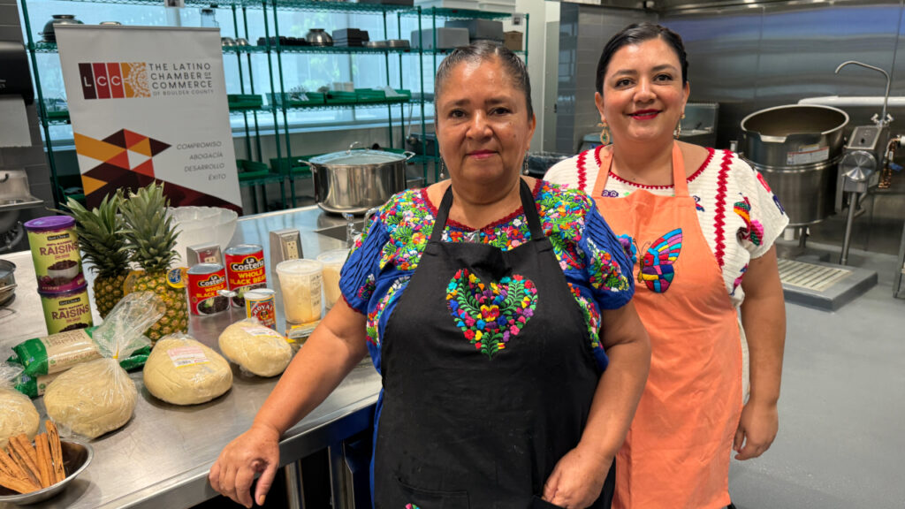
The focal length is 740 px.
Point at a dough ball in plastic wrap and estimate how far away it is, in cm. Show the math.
Pixel: (91, 398)
Endpoints: (44, 406), (136, 391)
Span in pixels = √((136 − 44)² + (406 − 391)²) = 93 px
True span ≈ 16.6 cm
Distance = focal length × true span ÷ span in pixels = 740 × 16.6 ÷ 93 = 132.1 cm
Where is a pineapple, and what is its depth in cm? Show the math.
Pixel: (154, 255)
Endpoints: (141, 188), (171, 333)
Span in pixels = √((171 − 141)² + (333 − 188)²) = 148 px
True span ≈ 32.0 cm
Distance = focal length × true span ÷ span in pixels = 740 × 32.0 ÷ 148 = 160.0 cm
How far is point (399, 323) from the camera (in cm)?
127.5
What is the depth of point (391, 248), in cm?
134.0
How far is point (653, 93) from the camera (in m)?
1.582
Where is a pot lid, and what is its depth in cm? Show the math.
Pixel: (357, 157)
Endpoints: (308, 159), (405, 155)
Span in pixels = √((405 − 308)² + (159 − 155)²) = 97 px
True span ≈ 33.2 cm
Distance = focal length × true span ÷ span in pixels = 740 × 33.2 ÷ 97 = 253.3 cm
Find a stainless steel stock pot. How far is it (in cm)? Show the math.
Pixel: (357, 178)
Endpoints: (314, 186), (405, 170)
Span in pixels = √((405 − 314)² + (186 − 170)²) = 92 px
True span ≈ 31.1 cm
Distance = focal length × true span ÷ span in pixels = 740 × 31.1 ÷ 92 = 250.2 cm
